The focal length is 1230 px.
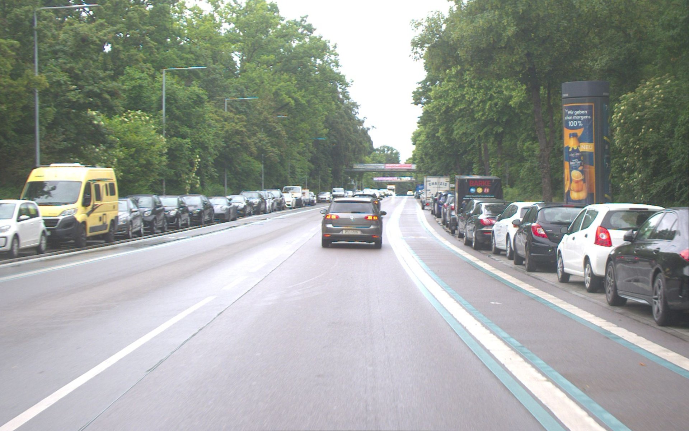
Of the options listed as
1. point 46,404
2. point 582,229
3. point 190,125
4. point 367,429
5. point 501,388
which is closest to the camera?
point 367,429

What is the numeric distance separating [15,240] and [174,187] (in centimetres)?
3661

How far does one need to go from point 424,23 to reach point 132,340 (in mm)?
31893

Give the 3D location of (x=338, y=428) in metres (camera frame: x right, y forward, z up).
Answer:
(-0.02, 8.20, -1.44)

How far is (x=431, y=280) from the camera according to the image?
22.7m

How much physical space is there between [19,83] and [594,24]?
1965cm

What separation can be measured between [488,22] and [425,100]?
125 feet

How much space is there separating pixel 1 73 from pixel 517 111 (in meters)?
36.2

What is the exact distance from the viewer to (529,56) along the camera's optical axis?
41.2 meters

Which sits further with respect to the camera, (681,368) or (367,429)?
(681,368)

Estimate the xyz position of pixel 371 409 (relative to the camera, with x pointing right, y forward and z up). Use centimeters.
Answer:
(21, 891, -143)

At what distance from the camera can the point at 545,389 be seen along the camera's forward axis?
9921 mm

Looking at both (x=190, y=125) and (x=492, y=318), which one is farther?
(x=190, y=125)

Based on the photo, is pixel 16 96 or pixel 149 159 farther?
pixel 149 159

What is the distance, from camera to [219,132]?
70491 mm

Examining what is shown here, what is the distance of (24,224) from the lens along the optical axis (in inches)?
1236

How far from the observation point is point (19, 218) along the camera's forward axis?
31480mm

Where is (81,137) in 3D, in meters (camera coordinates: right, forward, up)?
(-10.35, 48.81, 2.90)

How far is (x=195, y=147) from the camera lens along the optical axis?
6718 cm

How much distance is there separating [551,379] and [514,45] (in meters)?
31.3

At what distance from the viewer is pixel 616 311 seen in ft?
55.9

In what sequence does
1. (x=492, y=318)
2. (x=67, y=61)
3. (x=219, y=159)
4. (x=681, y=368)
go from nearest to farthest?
(x=681, y=368)
(x=492, y=318)
(x=67, y=61)
(x=219, y=159)

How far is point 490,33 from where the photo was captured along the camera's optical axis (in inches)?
1635
